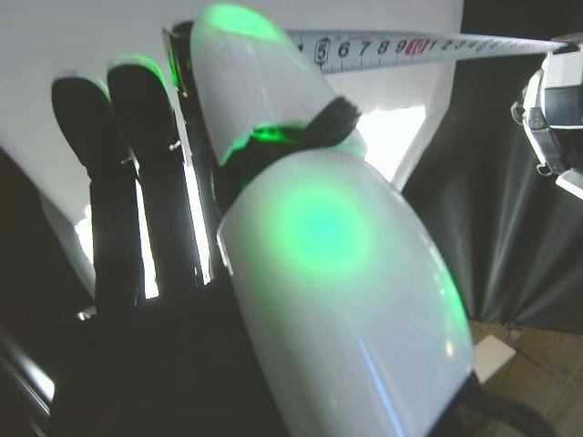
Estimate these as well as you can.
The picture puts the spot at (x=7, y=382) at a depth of 36 centimeters.
